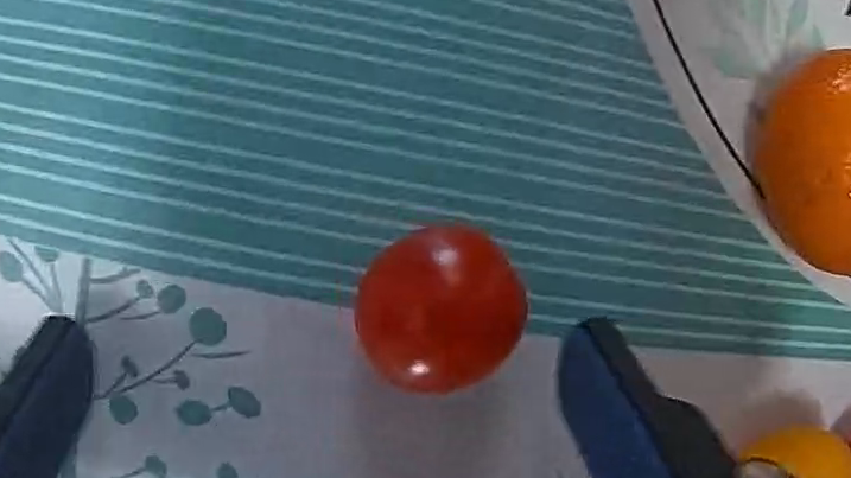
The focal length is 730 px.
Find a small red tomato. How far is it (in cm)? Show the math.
Location: (443, 300)
Edges: (365, 353), (511, 267)
Span in pixels = sqrt((511 - 365)^2 + (353 - 267)^2) = 169 px
Real span ≈ 2.7 cm
Depth = focal length * real span / span in pixels = 730 * 2.7 / 169 = 11.7 cm
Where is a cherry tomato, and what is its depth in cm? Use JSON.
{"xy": [819, 461], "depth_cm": 10.5}
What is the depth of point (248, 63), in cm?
13.5
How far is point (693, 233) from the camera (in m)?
0.14
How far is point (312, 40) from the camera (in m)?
0.14
